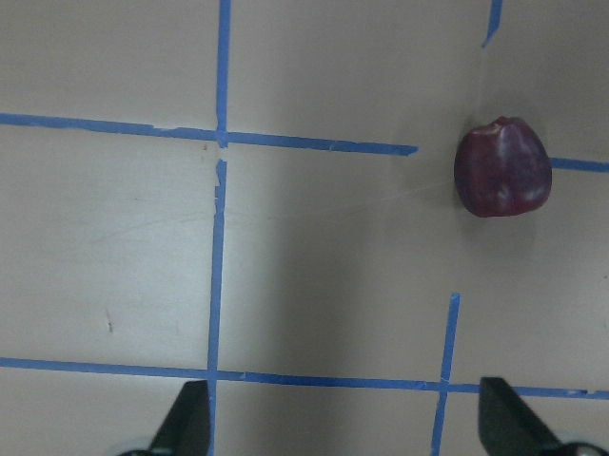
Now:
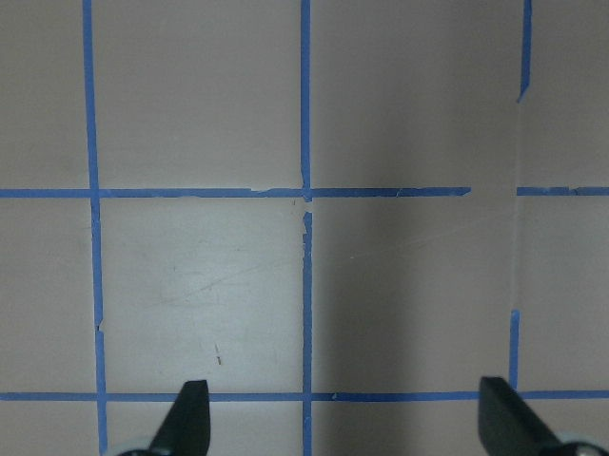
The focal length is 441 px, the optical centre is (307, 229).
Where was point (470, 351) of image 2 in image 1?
[401, 336]
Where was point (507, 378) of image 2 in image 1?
[441, 369]
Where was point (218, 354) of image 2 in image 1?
[109, 320]
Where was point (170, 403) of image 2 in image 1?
[51, 372]
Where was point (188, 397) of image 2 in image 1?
on the gripper
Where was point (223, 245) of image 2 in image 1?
[117, 192]
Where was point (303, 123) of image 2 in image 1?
[222, 49]
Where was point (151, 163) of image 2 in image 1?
[31, 84]
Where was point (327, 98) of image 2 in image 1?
[254, 19]
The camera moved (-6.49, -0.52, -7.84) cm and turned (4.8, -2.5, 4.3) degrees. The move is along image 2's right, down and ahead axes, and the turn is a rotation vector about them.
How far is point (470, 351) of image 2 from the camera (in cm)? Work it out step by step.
Same point in image 1: (401, 336)
Lens distortion: small
Without the rotation = (401, 336) rotated by (-4.8, 2.5, -4.3) degrees = (433, 369)
Disparity in x = 433 - 470 = -37 px
Pixels from centre = 433 - 307 = 126 px
Depth = (focal length * move right - pixels from centre * move ahead) / disparity = (441 * (-6.49) - 126 * (-7.84)) / (-37) = (-2862.09 - (-987.84)) / (-37) = -1874.25 / (-37) = 50.7 cm
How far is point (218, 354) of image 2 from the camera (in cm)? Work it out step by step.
Same point in image 1: (109, 320)
Lens distortion: small
Without the rotation = (109, 320) rotated by (-4.8, 2.5, -4.3) degrees = (136, 371)
Disparity in x = 136 - 218 = -82 px
Pixels from centre = 136 - 307 = -171 px
Depth = (focal length * move right - pixels from centre * move ahead) / disparity = (441 * (-6.49) - (-171) * (-7.84)) / (-82) = (-2862.09 - 1340.64) / (-82) = -4202.73 / (-82) = 51.3 cm
